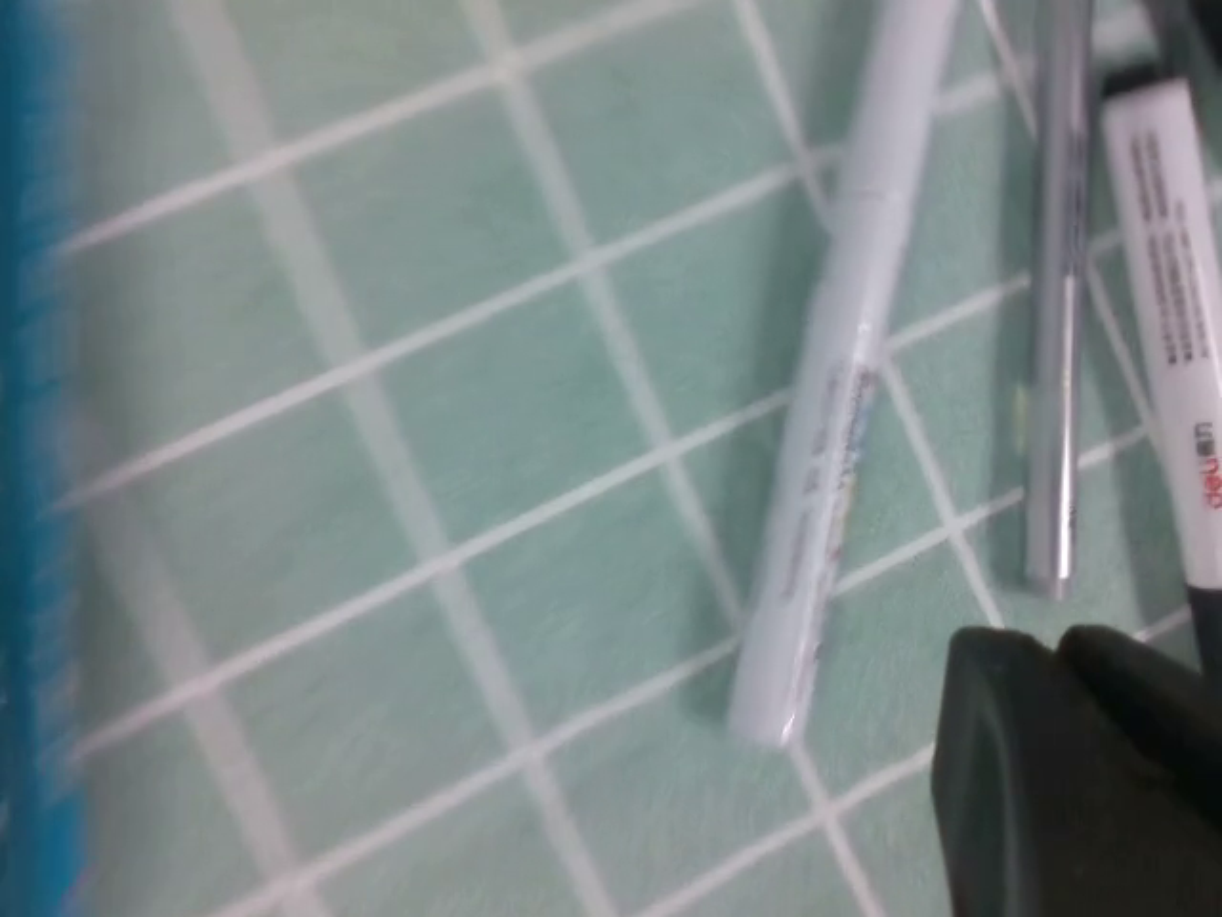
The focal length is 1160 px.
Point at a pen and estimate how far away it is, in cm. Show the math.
Position in the image: (888, 138)
Endpoints: (800, 359), (873, 375)
Apparent size = √((873 − 800)² + (375 − 359)²) = 75 px
Real size ≈ 1.5 cm
Depth = focal length × real size / apparent size = 1160 × 1.5 / 75 = 23.2 cm
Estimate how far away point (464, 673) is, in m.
0.233
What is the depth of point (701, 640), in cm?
24.1
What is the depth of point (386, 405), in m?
0.232
